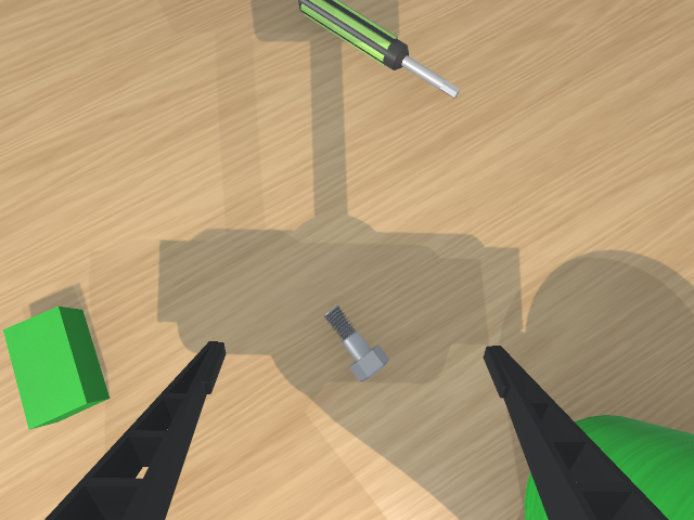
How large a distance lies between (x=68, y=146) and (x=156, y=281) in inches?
3.83

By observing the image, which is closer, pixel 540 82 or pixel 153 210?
pixel 153 210

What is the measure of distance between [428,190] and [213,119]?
0.13 m

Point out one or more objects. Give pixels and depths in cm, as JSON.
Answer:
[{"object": "screwdriver", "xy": [370, 39], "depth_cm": 21.8}, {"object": "block", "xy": [55, 365], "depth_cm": 17.2}, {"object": "bolt", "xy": [357, 347], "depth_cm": 18.0}]

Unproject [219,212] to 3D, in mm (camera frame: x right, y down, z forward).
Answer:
(-70, -26, 208)

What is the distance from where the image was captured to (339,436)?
0.18 metres

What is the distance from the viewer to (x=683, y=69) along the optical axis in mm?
232

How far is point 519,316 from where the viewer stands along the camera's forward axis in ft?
0.65

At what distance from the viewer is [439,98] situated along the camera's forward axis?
0.23 m

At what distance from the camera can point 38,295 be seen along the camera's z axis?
197 mm

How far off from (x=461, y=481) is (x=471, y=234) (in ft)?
0.40

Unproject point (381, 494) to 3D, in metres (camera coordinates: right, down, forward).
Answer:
(0.016, 0.110, 0.178)

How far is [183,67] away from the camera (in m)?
0.23

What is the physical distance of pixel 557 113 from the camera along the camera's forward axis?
0.22 metres

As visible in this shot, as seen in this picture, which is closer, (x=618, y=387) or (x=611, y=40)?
(x=618, y=387)

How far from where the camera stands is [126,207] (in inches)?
8.19

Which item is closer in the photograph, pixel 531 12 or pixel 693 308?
pixel 693 308

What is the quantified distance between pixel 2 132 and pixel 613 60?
366mm
